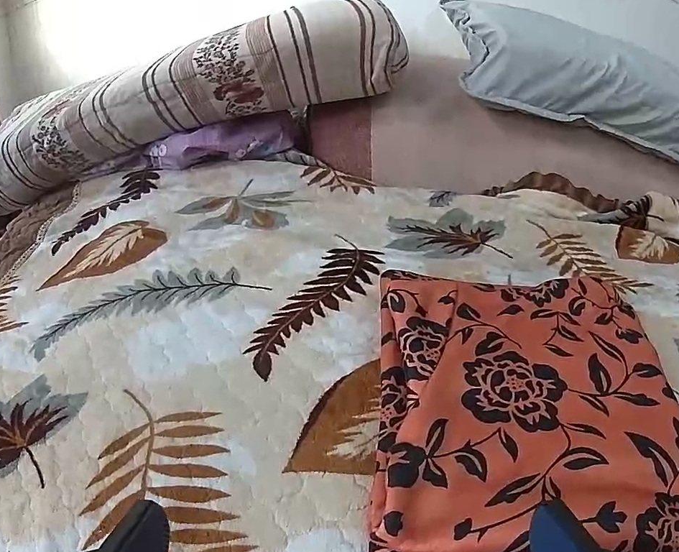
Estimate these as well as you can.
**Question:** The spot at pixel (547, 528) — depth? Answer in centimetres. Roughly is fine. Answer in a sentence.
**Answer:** From the lens, the spot at pixel (547, 528) is about 9 centimetres away.

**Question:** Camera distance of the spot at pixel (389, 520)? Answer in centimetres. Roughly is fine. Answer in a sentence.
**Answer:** The range from the camera to the spot at pixel (389, 520) is 19 centimetres.

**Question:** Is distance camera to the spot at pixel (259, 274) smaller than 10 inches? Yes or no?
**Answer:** No.

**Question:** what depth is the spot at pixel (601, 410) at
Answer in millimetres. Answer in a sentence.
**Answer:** Relative to the camera, the spot at pixel (601, 410) sits at a depth of 258 millimetres.

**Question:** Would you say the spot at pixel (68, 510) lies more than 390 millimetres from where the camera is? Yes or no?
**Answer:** No.

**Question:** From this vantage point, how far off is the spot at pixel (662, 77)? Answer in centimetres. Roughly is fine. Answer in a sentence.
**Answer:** In camera coordinates, the spot at pixel (662, 77) has a depth of 55 centimetres.

